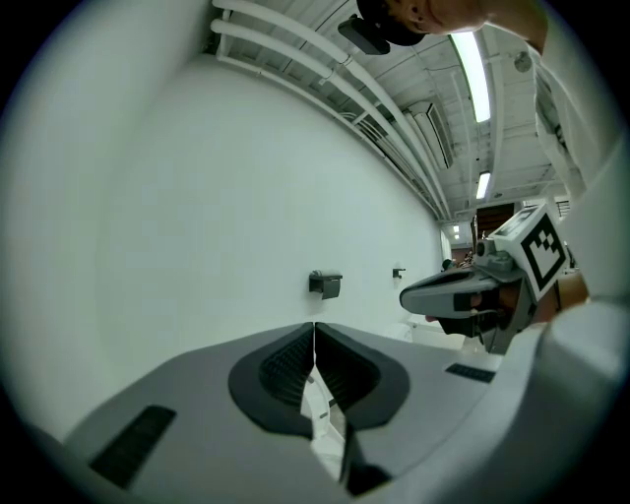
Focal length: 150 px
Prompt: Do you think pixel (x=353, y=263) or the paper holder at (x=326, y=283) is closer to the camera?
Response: The paper holder at (x=326, y=283).

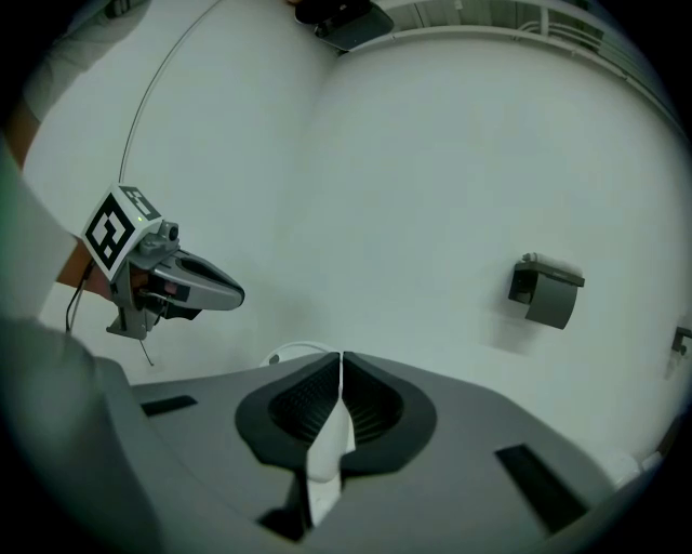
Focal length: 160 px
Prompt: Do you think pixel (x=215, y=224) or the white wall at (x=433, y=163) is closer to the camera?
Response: The white wall at (x=433, y=163).

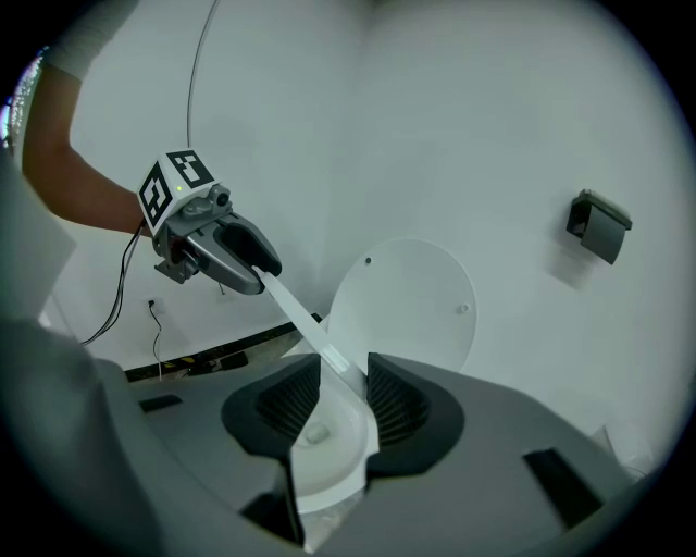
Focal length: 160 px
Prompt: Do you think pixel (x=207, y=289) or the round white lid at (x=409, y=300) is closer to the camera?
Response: The round white lid at (x=409, y=300).

